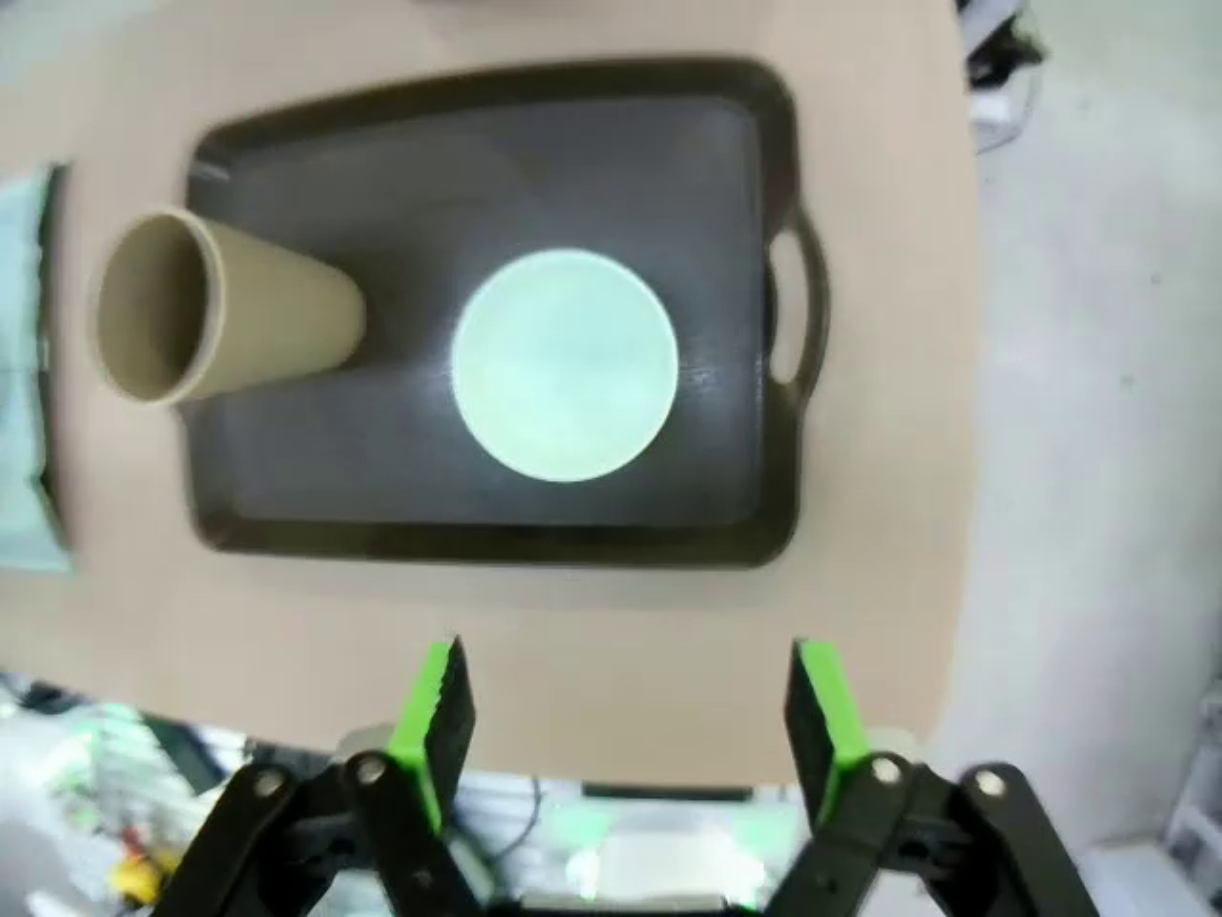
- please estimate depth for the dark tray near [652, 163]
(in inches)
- 14.6 in.
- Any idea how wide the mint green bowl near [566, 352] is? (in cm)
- 11.3 cm.
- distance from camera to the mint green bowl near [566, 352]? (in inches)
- 13.7 in.
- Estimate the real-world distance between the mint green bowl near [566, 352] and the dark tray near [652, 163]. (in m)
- 0.126 m.
